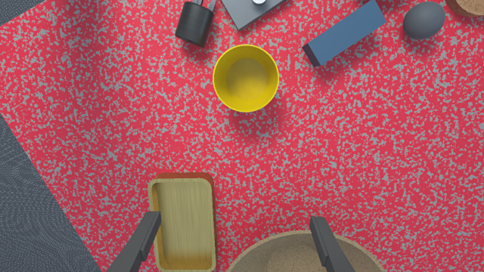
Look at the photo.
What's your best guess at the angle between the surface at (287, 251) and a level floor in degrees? About 0 deg.
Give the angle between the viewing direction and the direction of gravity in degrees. About 12 deg.
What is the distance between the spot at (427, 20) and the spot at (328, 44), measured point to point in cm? About 11.3 centimetres.
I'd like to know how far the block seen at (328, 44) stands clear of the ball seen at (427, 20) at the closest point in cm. About 3.0 centimetres.
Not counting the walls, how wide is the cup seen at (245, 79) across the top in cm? About 7.2 centimetres.
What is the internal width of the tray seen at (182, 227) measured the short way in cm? About 8.1 centimetres.
